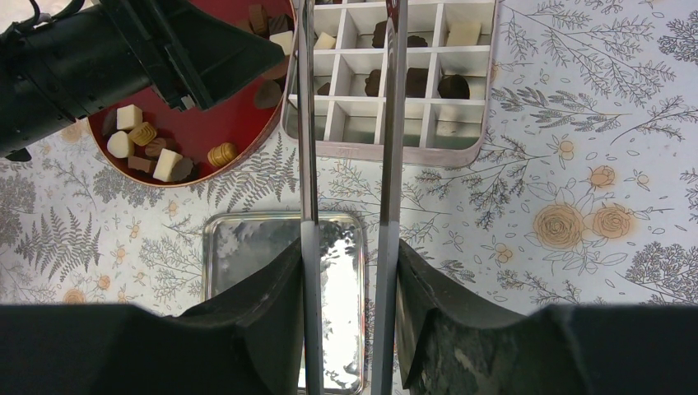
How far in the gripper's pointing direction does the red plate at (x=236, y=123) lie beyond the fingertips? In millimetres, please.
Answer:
249
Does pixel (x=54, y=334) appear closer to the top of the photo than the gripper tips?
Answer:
no
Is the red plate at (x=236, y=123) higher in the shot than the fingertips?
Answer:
yes
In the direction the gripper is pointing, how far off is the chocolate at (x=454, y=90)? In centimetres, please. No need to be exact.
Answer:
20
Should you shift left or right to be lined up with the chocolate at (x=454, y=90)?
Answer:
right
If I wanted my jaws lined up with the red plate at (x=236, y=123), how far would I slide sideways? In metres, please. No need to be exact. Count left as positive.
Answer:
0.13
